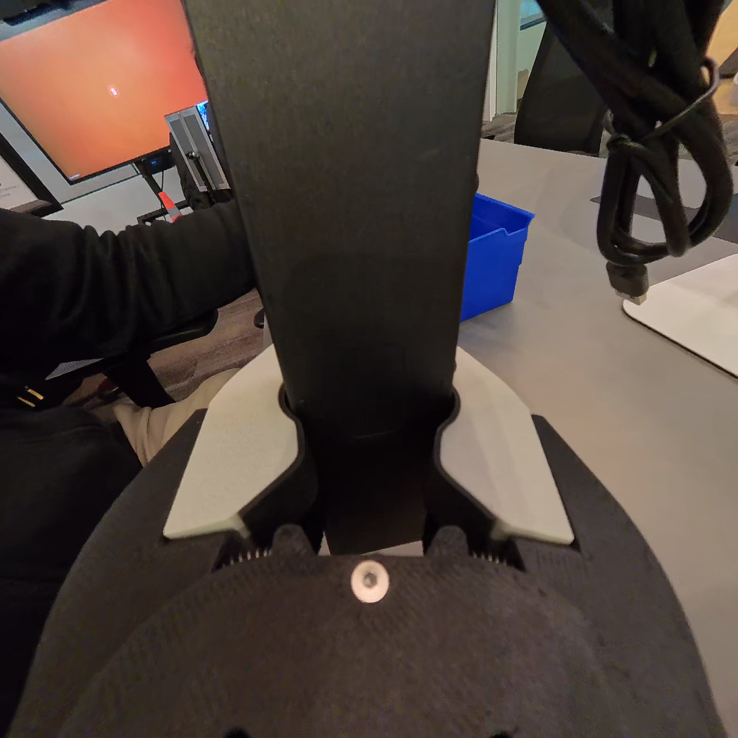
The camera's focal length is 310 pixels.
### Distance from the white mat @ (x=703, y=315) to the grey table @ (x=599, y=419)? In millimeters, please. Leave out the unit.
160

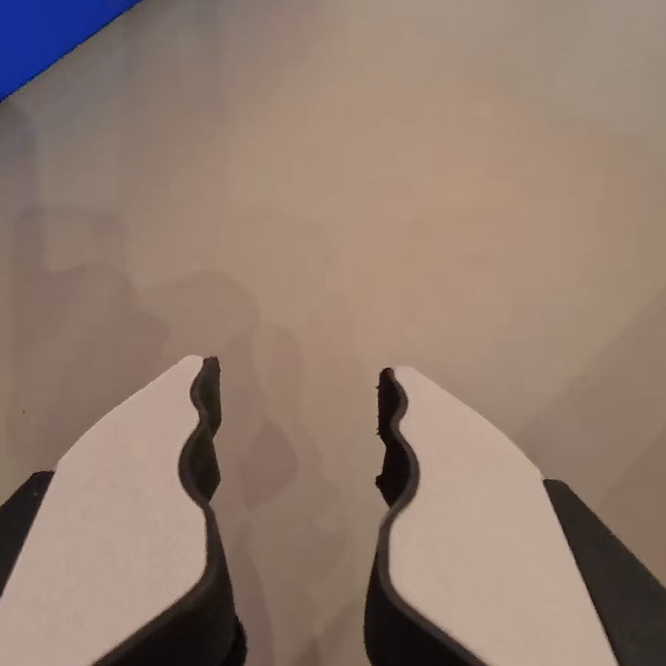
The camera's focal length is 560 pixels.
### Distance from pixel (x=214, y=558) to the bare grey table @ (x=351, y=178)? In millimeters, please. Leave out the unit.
217

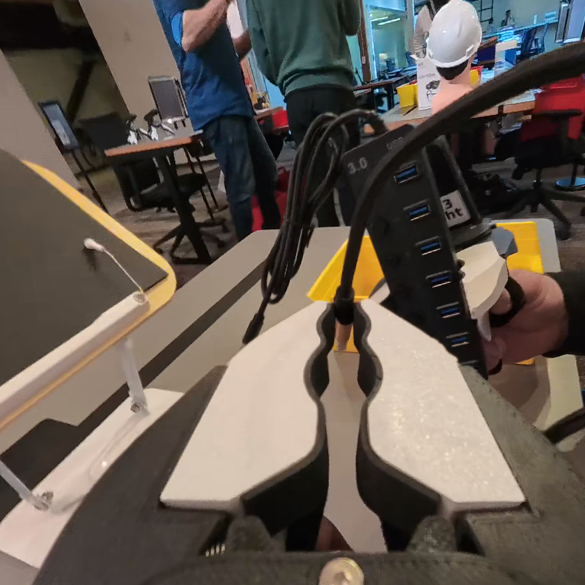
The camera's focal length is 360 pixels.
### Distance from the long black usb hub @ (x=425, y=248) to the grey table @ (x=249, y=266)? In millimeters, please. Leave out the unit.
686

